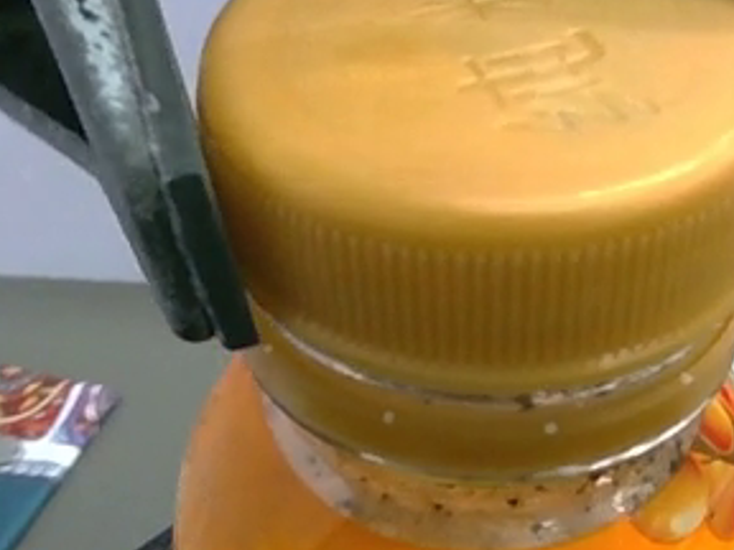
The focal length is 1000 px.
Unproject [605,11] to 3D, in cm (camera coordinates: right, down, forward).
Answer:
(1.6, -1.7, 6.7)

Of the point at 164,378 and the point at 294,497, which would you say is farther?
the point at 164,378

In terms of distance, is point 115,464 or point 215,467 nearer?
point 215,467

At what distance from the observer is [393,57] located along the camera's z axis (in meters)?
0.065

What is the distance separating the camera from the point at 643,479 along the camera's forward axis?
0.077 m

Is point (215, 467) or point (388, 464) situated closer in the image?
point (388, 464)

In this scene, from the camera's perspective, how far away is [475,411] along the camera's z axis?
0.208 ft

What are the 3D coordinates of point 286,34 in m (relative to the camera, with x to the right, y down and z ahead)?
(-0.005, -0.015, 0.067)

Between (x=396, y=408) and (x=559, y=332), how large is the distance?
0.043 feet

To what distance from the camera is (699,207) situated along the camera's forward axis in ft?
0.181

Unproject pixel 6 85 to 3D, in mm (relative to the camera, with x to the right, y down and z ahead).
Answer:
(-36, -19, 108)

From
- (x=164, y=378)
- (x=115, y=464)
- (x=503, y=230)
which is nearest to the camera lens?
(x=503, y=230)

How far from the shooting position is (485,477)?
0.069 meters

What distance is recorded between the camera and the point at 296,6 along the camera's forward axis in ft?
0.230

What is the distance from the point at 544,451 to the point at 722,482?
2.7cm

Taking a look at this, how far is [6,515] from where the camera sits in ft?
2.251

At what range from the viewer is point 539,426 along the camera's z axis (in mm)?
65

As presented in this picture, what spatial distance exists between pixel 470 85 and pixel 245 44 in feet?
0.050

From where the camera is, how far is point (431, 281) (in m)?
0.057

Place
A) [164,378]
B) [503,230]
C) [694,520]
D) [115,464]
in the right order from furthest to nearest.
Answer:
[164,378]
[115,464]
[694,520]
[503,230]

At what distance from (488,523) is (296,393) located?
0.058ft

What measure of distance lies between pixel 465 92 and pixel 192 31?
0.749 meters
